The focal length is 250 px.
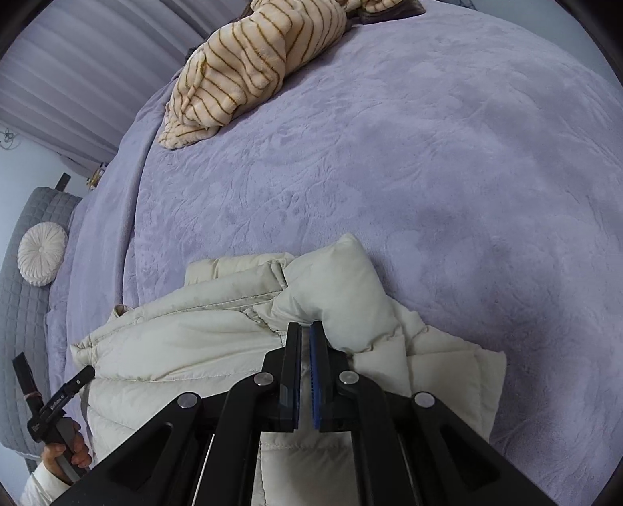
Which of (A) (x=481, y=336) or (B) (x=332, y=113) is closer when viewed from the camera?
(A) (x=481, y=336)

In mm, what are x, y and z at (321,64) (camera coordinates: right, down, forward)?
(16, -250, 254)

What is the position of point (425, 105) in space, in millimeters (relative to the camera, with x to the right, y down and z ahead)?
(86, -112, 146)

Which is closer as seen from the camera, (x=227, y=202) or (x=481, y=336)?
(x=481, y=336)

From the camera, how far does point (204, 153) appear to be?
303 mm

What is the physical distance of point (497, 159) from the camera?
4.24 inches

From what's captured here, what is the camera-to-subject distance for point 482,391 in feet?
0.24

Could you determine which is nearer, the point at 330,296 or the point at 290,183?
the point at 330,296

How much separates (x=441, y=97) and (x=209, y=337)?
0.773ft

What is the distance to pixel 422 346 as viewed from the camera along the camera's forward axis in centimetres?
10.0

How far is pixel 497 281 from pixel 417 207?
0.06 metres

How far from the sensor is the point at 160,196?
317 mm

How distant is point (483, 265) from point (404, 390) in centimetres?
7.2

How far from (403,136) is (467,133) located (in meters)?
0.05

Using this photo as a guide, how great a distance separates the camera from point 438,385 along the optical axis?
0.277ft

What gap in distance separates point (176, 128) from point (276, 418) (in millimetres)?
456

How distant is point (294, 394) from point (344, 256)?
0.06 meters

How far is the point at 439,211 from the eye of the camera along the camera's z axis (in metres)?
0.12

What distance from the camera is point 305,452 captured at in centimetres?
8.4

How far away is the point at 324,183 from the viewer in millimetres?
167

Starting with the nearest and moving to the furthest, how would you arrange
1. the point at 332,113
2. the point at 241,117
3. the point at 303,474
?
the point at 303,474, the point at 332,113, the point at 241,117

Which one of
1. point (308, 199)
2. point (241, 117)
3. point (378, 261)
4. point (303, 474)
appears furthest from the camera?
point (241, 117)

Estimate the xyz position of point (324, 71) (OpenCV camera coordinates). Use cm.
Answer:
(1.8, -22.5, 24.2)
